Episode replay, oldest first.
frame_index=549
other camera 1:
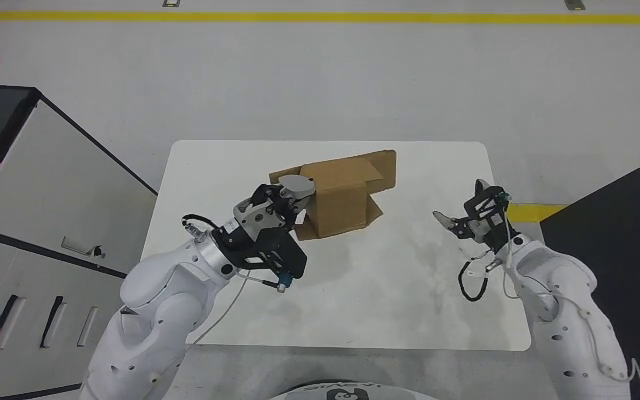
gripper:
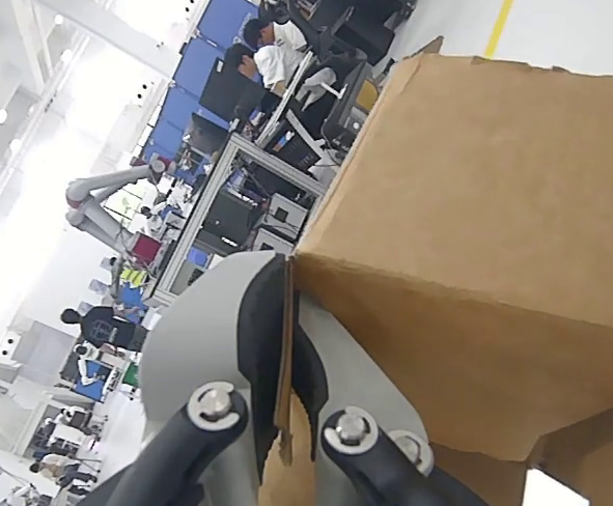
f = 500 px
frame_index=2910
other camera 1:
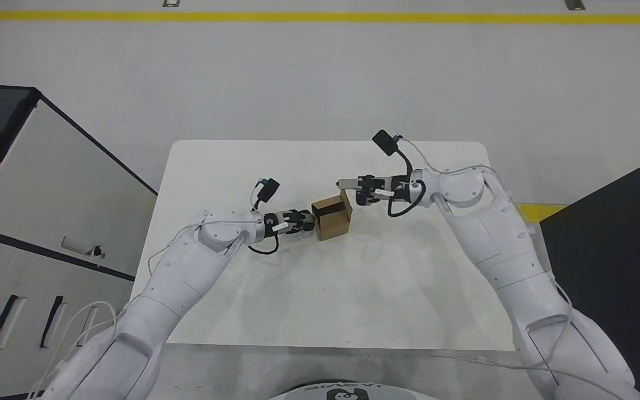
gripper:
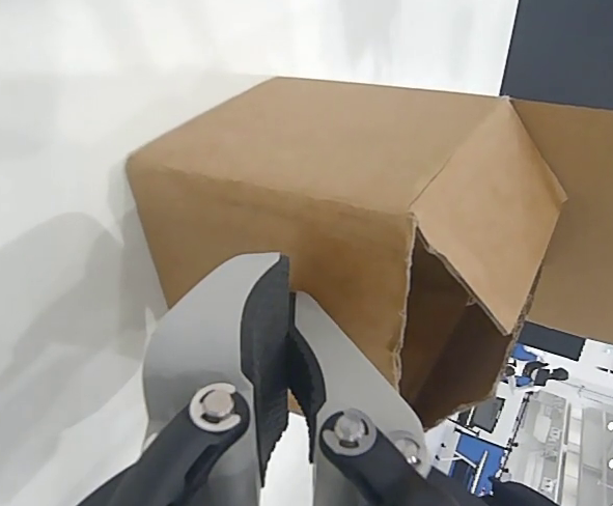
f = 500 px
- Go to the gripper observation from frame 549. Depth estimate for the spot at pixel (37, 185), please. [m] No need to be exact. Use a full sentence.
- In camera coordinates, the spot at pixel (37, 185) has a depth of 8.6 m.
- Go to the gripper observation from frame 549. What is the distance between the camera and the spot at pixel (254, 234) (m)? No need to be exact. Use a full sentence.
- The distance from the camera to the spot at pixel (254, 234) is 3.3 m.
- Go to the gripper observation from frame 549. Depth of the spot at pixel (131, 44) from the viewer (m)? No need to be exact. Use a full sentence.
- The distance from the camera to the spot at pixel (131, 44) is 8.0 m.
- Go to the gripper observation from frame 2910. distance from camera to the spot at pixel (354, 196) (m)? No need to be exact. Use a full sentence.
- From the lens, the spot at pixel (354, 196) is about 0.1 m away.
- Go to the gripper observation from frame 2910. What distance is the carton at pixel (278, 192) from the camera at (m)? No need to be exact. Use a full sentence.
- Along the camera's viewing axis, the carton at pixel (278, 192) is 0.1 m out.
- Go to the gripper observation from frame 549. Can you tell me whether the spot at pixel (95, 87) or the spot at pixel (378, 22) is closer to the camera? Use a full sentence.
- The nearer to the camera, of the spot at pixel (95, 87) and the spot at pixel (378, 22), is the spot at pixel (378, 22).
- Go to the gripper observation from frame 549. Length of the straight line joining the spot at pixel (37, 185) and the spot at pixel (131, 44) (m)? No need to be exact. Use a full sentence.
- Taking depth into account, the spot at pixel (37, 185) and the spot at pixel (131, 44) are 2.9 m apart.
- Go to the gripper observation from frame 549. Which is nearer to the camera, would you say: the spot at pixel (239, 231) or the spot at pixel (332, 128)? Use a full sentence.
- Of the spot at pixel (239, 231) and the spot at pixel (332, 128), the lower depth value goes to the spot at pixel (332, 128).
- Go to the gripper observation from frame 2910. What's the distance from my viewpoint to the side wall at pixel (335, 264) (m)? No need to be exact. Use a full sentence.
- The side wall at pixel (335, 264) appears at a camera distance of 0.1 m.
